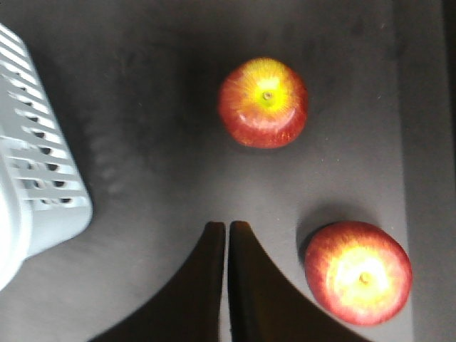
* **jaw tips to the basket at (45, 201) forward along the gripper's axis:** 0.141 meters
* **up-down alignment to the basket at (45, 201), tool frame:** 0.056 meters down
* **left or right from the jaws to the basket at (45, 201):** left
